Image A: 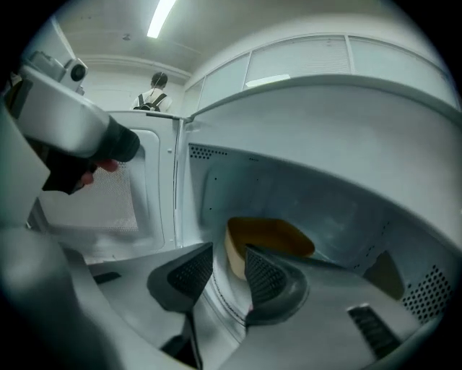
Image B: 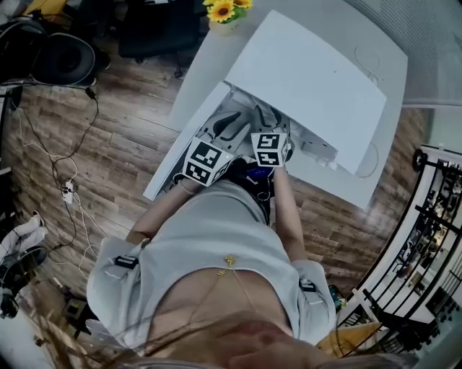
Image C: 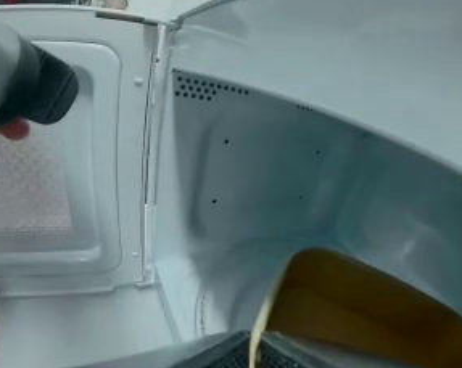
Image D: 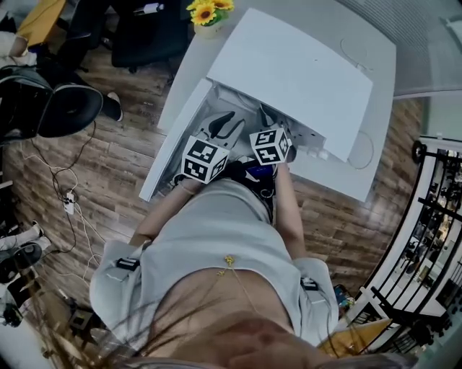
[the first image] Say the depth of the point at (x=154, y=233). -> roughly 153 mm
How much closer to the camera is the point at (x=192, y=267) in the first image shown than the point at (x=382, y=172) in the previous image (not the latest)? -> 213 mm
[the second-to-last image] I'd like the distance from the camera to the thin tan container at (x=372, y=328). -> roughly 136 mm
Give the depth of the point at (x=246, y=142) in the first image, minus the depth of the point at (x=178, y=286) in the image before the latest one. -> -156 mm
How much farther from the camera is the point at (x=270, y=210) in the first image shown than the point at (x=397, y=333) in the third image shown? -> 187 mm
